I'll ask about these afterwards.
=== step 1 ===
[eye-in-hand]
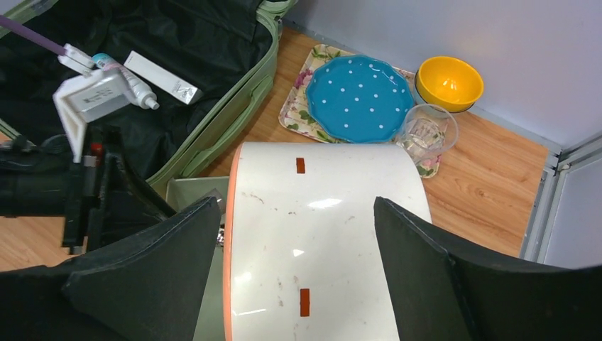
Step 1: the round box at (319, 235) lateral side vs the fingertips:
Right.
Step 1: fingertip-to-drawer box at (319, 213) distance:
10.4 centimetres.
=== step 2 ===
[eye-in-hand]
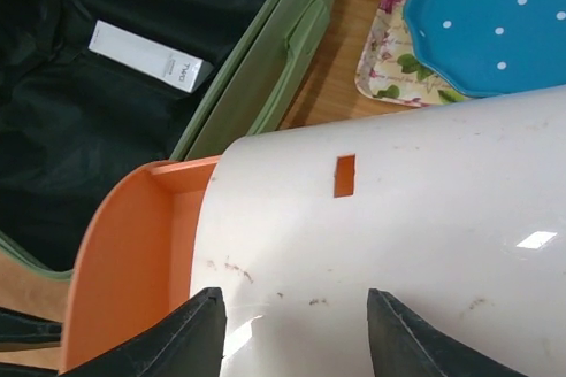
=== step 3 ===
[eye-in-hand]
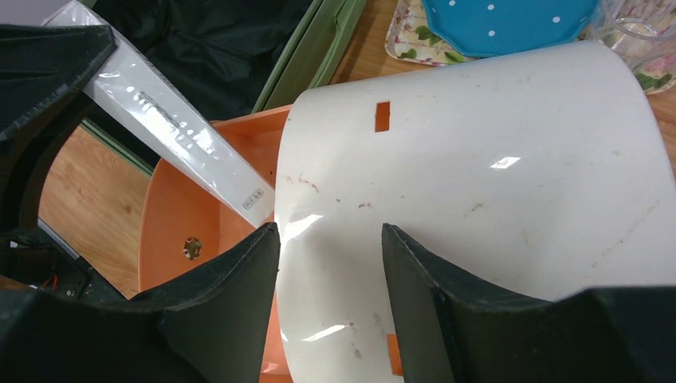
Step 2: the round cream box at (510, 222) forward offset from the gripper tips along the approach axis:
2.1 centimetres.
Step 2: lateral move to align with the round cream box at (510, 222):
Right: 7.0 centimetres.
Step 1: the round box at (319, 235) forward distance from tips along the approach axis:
3.3 centimetres.
